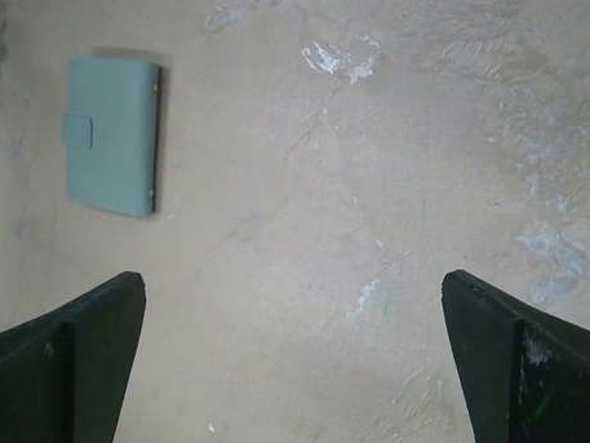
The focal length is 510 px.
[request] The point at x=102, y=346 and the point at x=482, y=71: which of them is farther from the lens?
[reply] The point at x=482, y=71
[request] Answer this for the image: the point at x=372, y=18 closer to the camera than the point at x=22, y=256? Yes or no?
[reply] Yes
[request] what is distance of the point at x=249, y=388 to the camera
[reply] Approx. 338mm
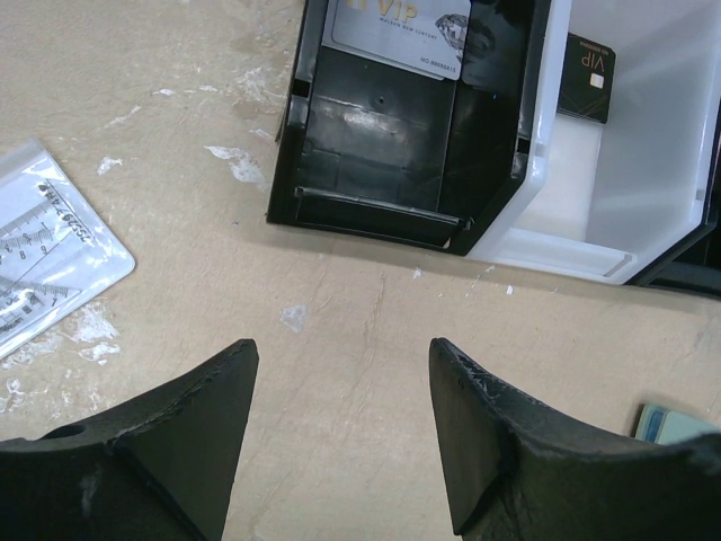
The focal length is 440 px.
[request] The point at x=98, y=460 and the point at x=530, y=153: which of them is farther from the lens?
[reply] The point at x=530, y=153
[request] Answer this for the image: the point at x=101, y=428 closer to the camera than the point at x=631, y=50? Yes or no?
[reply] Yes
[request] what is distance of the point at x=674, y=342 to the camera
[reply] Approx. 355mm
